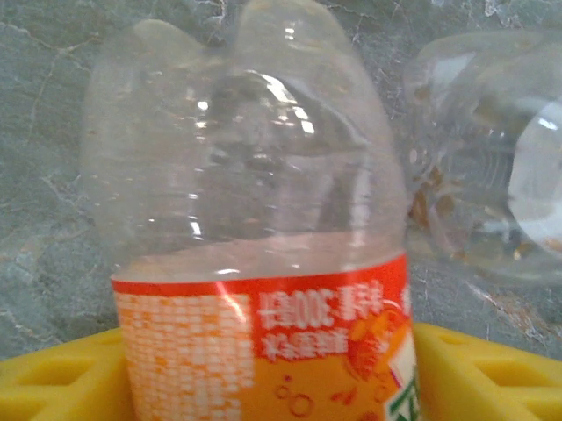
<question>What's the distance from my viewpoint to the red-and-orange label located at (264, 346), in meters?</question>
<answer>0.054 m</answer>
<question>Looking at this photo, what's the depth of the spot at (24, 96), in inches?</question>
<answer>3.8 in</answer>
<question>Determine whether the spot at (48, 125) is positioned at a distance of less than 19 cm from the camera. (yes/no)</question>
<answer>yes</answer>
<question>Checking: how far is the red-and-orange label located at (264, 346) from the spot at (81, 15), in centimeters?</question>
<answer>11.0 cm</answer>
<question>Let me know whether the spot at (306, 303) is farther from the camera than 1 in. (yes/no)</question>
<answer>yes</answer>
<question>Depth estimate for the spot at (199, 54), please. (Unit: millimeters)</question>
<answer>110 mm</answer>
